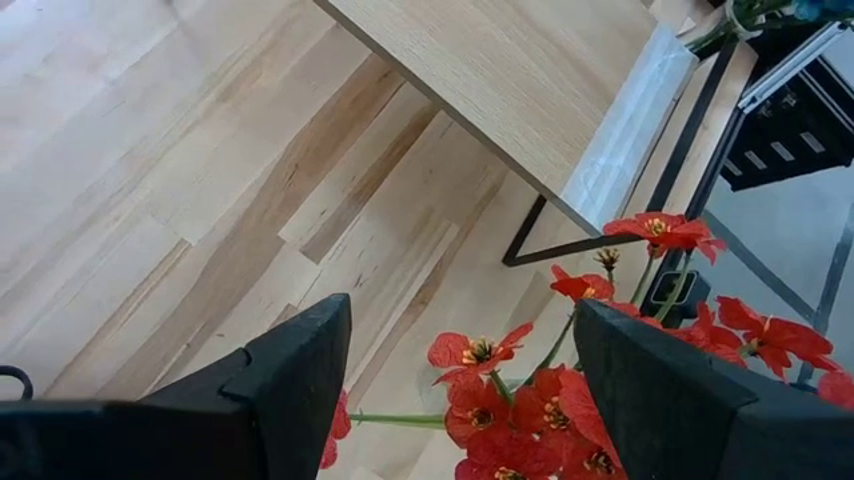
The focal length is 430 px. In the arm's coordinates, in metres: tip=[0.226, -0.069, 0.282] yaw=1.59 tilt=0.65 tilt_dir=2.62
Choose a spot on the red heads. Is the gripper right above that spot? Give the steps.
Red heads: pixel (534, 411)
Going straight down, the gripper lands at: (322, 329)
Error right in the image ≈ 0.045 m
Error up in the image ≈ -0.032 m
Image right, in the arm's axes = (cos(yaw), sin(yaw)) = (cos(1.59), sin(1.59)) = (-0.019, 1.000)
Image up, in the arm's axes = (-sin(yaw), cos(yaw)) = (-1.000, -0.019)
Move = error right × image right + error up × image up = 0.045 × (-0.019, 1.000) + (-0.032) × (-1.000, -0.019) = (0.031, 0.046) m
Goal = tip + move = (0.226, -0.069) + (0.031, 0.046) = (0.257, -0.023) m
Length of the move = √(0.031² + 0.046²) = 0.055 m
Lined up (within 0.02 m)? 0.055 ≥ 0.02, so no
